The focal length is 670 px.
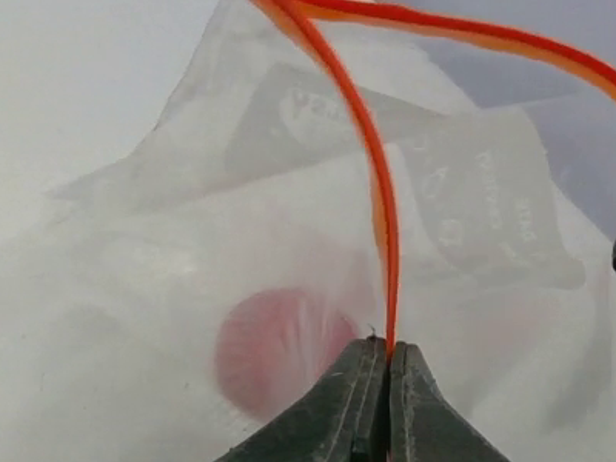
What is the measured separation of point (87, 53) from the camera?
1.884ft

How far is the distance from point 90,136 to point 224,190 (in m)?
0.102

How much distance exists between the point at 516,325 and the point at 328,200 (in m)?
0.205

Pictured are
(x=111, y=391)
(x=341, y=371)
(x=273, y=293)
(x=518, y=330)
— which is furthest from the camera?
(x=518, y=330)

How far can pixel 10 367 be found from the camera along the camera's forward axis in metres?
0.402

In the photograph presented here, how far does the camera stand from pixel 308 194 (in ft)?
1.877

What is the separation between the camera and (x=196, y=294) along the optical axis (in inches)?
18.82

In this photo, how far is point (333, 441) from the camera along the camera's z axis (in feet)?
0.282

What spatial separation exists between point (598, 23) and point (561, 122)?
111 mm

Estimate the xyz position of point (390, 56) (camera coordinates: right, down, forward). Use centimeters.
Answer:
(9.4, -19.4, 75.2)

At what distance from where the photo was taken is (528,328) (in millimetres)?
592

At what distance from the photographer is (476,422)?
503mm

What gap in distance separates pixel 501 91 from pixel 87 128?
18.25 inches

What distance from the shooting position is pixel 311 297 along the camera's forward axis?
516 millimetres

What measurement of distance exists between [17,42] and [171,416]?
0.317 meters

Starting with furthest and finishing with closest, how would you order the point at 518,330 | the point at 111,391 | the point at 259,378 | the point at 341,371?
the point at 518,330
the point at 259,378
the point at 111,391
the point at 341,371

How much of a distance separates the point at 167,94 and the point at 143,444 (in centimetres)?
29.6

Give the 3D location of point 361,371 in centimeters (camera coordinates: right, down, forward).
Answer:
(1.0, 2.5, 11.7)

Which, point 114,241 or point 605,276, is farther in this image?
point 605,276

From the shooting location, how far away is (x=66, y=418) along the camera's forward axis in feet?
1.298

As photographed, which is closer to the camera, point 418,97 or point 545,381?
point 545,381

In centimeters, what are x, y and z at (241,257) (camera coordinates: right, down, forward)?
(-4.8, 2.1, 51.0)

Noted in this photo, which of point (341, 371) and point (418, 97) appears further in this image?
point (418, 97)
